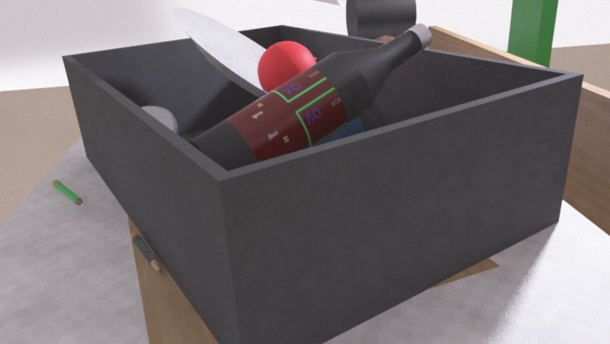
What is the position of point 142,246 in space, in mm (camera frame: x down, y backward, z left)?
(83, -557, 180)

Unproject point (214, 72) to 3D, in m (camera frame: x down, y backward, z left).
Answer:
(-0.181, -0.920, 0.165)

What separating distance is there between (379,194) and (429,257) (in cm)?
10.3

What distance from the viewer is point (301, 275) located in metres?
0.381

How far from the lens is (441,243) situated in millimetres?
466

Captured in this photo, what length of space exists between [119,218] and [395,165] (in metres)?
0.398

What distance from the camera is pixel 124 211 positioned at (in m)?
0.661

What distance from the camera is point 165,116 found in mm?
698

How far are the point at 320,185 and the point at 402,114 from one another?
40.6 cm

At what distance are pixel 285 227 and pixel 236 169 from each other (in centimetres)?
5.8

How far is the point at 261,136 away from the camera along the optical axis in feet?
1.635

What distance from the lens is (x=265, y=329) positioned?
378 mm

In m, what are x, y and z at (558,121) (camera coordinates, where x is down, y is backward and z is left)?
(-0.051, -0.510, -0.257)

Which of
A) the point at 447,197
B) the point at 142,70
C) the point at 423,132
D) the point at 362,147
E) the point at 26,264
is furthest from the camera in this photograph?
the point at 142,70

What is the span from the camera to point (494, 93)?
0.592 meters

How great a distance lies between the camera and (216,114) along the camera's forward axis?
0.947 metres

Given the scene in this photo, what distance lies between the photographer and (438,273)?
47.8 centimetres

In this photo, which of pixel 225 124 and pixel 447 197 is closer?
pixel 447 197

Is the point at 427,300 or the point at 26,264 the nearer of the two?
the point at 427,300

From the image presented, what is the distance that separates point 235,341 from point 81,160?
58.1 centimetres

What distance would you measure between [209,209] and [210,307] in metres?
0.110

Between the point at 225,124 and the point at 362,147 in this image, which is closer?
the point at 362,147

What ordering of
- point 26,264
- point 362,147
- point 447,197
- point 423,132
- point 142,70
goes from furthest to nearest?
point 142,70
point 26,264
point 447,197
point 423,132
point 362,147
